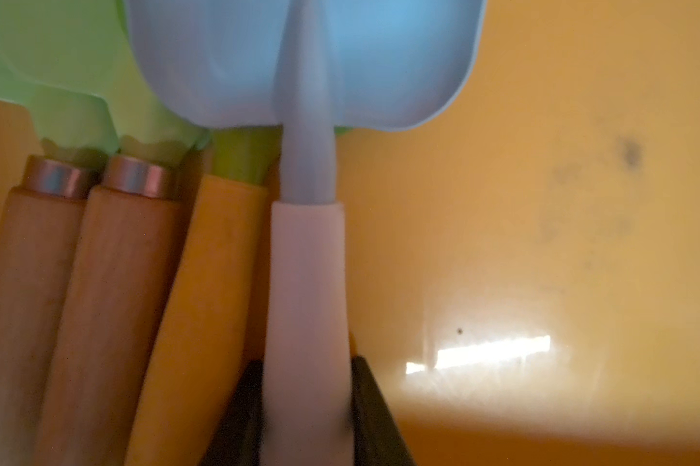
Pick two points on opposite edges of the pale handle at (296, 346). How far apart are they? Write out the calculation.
Actual size ≈ 1.9 cm
Edge pixels: (265, 346), (349, 347)
Size in pixels = √((349 - 265)² + (347 - 346)²) = 84 px
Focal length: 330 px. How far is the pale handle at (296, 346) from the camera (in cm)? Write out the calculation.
Depth = focal length × actual size / size in pixels = 330 × 1.9 / 84 = 7.5 cm
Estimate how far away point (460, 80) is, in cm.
8.1
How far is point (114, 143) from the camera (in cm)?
7.9
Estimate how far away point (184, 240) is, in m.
0.08
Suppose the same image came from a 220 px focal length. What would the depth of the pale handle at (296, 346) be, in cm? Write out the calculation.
Depth = focal length × actual size / size in pixels = 220 × 1.9 / 84 = 5.0 cm
